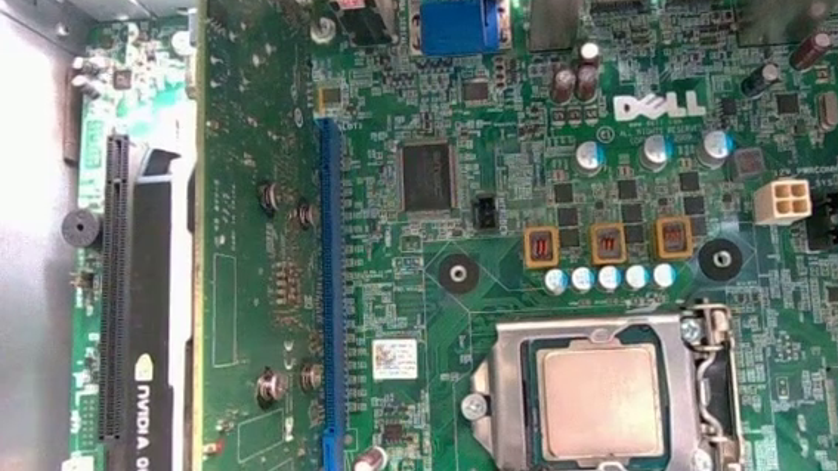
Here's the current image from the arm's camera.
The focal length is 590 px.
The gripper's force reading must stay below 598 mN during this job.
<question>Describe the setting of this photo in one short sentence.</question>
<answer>It shows the inside of a desktop computer case with its circuit boards exposed.</answer>
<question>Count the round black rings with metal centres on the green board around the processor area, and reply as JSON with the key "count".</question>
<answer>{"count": 2}</answer>
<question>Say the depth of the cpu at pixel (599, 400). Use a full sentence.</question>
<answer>The z-distance from the camera to the cpu at pixel (599, 400) is 157 millimeters.</answer>
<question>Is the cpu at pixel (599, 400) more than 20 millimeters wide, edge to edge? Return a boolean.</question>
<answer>True</answer>
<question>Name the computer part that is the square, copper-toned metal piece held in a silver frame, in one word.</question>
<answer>CPU</answer>
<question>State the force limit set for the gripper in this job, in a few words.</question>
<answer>Below 598 mN</answer>
